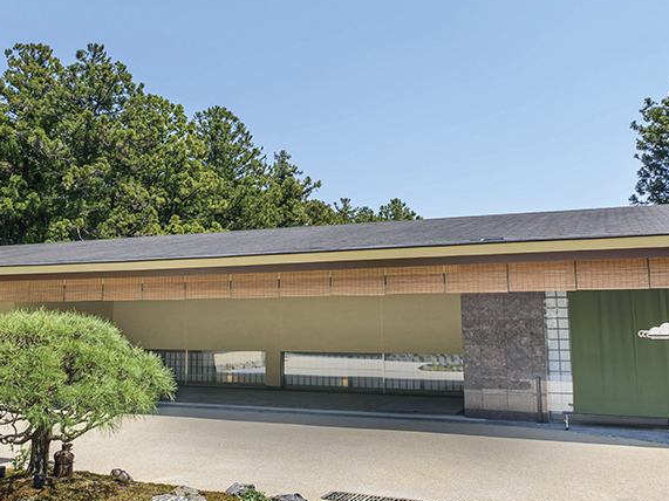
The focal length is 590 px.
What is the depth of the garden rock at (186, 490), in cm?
697.3
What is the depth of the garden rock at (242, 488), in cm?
715.2
